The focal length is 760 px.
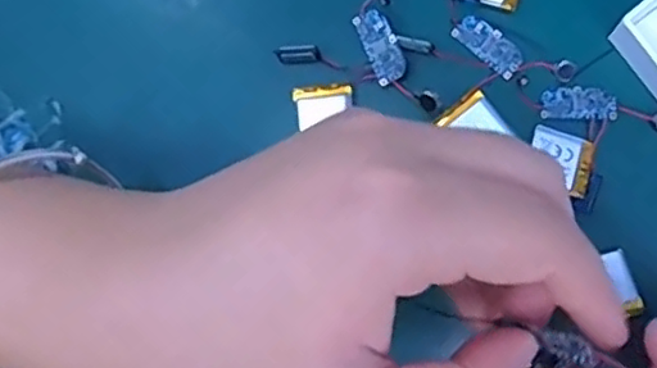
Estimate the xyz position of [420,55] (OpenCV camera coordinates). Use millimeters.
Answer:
(34, -47, 278)

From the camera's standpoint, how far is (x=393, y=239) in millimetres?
158

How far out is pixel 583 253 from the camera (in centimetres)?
17.3

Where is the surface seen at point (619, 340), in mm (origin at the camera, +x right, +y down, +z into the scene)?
(72, 39, 184)

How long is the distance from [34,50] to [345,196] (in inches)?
7.39

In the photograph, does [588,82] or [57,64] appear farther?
[57,64]

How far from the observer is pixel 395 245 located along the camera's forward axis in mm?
158

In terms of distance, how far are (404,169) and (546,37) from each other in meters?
0.143

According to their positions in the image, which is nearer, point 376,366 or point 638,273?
point 376,366

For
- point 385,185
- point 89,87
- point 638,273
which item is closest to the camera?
point 385,185

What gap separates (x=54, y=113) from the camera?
11.73 inches

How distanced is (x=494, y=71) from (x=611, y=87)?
4.4 cm

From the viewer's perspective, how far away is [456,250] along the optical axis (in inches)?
6.35

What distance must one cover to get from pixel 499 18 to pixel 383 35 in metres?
0.045

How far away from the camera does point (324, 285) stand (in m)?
0.162

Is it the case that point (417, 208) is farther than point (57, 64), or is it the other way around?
point (57, 64)

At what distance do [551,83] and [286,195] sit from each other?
0.142m

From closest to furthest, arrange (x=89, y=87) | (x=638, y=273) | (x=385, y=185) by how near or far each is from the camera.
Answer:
(x=385, y=185) < (x=638, y=273) < (x=89, y=87)

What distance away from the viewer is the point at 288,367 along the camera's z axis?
166mm

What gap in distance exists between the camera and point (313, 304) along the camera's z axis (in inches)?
6.42

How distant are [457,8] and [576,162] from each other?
0.073m

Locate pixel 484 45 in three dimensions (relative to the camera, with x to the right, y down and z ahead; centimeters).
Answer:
(5.8, -5.2, 27.8)

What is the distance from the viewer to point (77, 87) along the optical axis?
0.981 feet
